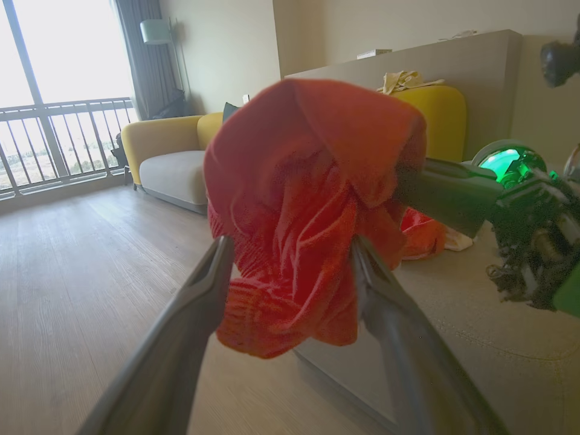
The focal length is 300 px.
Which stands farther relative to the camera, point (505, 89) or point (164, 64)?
point (164, 64)

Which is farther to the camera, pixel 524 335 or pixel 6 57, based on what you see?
pixel 6 57

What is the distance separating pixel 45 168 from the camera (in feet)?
9.803

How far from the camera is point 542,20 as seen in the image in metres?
1.237

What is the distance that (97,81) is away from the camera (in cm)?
308.5

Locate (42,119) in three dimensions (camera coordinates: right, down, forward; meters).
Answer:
(-2.436, -0.961, 2.884)

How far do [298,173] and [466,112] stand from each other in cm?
152.5

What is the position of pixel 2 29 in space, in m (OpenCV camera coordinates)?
(-2.609, -1.706, 2.553)

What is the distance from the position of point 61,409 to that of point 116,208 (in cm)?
193.4

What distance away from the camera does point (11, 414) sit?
0.723 metres

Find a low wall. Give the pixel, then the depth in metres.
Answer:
[458,55], 1.293 metres

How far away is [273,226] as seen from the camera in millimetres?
136

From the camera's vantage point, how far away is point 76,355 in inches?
35.51

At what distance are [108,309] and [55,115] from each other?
111.62 inches

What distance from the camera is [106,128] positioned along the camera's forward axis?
3.235 m

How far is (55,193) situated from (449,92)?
344.3 cm

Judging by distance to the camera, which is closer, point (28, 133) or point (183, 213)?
point (183, 213)

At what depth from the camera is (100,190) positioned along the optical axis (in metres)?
3.086
